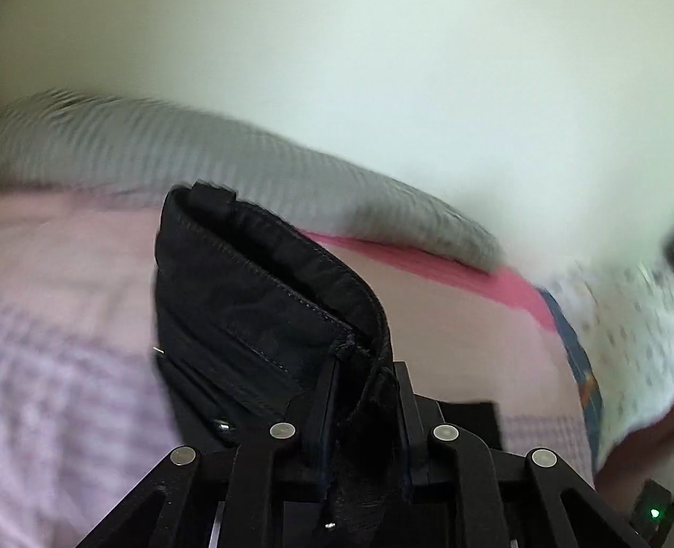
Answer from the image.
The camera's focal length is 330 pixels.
At what distance from the camera does point <357, 197> appear?

The camera is 48.1 centimeters from point <357, 197>.

Tell me whether point <305, 144> is closer to the camera than point <309, 219>. Return a boolean.

false

100 centimeters: is point <411, 44> farther than that from the camera? Return a boolean.

false

Guess how far point <338, 247> is from the lens.

49.0 centimeters or so.

